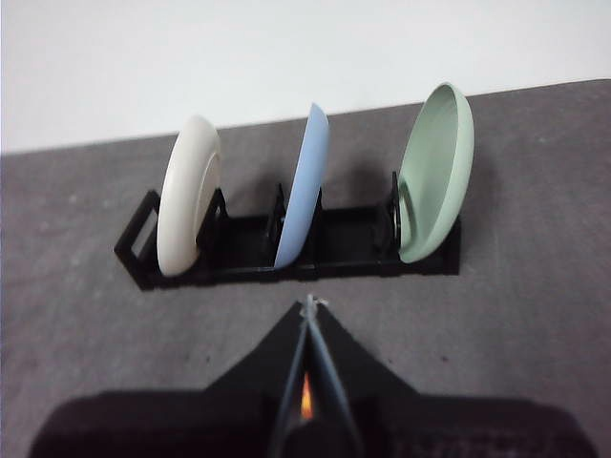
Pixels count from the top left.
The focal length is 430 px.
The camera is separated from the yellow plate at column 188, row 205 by 457 mm.
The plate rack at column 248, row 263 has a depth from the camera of 561 mm.
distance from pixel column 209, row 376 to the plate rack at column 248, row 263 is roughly 154 mm
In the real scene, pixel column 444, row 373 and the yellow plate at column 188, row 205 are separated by 309 mm, point to point.
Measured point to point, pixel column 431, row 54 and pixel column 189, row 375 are 621 mm apart.
